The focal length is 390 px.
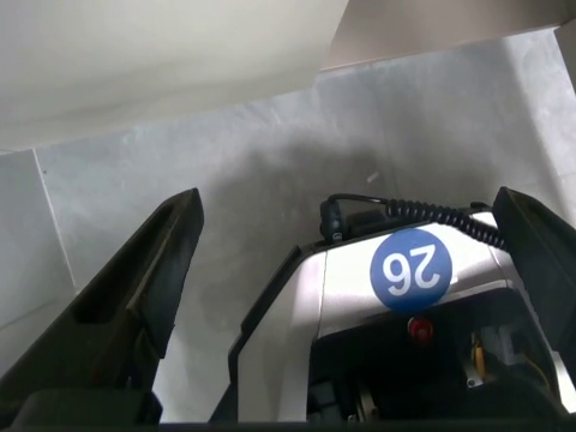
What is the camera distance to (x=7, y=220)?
1.802ft

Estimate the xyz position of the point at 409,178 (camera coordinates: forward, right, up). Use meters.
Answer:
(0.650, 0.206, 0.064)

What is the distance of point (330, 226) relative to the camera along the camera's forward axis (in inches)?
18.24

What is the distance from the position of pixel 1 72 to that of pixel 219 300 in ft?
1.455

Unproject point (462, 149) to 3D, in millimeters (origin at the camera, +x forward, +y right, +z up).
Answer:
(650, 299, 114)

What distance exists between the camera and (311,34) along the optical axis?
0.356 metres

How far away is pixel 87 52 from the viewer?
11.79 inches

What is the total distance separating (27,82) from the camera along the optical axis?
13.09 inches

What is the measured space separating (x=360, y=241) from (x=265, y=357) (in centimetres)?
17.3

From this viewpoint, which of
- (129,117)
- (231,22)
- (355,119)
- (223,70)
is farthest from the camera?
(355,119)

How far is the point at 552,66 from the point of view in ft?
2.100

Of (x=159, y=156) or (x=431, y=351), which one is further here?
(x=159, y=156)

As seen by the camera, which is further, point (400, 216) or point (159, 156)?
point (159, 156)

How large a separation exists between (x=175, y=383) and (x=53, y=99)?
50.0 cm

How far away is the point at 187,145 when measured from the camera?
619 millimetres

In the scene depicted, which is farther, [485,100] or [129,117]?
[485,100]

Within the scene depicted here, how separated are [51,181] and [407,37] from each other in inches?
22.08

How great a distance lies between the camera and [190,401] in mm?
695

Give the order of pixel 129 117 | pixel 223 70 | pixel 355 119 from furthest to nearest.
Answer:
pixel 355 119, pixel 129 117, pixel 223 70

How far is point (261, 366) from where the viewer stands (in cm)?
45.7

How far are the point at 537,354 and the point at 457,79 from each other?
43.6 cm

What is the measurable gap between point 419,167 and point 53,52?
0.528 m

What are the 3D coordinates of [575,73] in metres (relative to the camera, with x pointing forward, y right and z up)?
(0.565, 0.441, 0.219)
